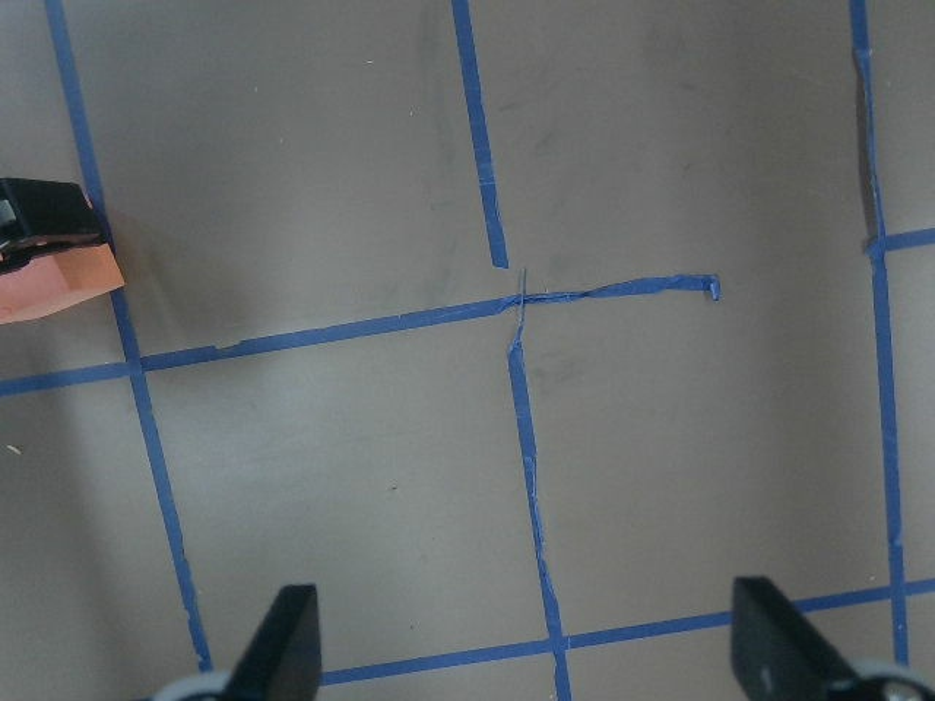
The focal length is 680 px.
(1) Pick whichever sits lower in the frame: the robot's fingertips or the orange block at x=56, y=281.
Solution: the robot's fingertips
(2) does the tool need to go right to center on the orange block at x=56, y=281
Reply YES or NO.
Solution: NO
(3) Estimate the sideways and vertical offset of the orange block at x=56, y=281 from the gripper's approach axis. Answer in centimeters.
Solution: 24.6 centimeters to the left / 7.5 centimeters up
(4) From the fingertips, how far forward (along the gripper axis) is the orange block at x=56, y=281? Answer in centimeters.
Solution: 22.5 centimeters
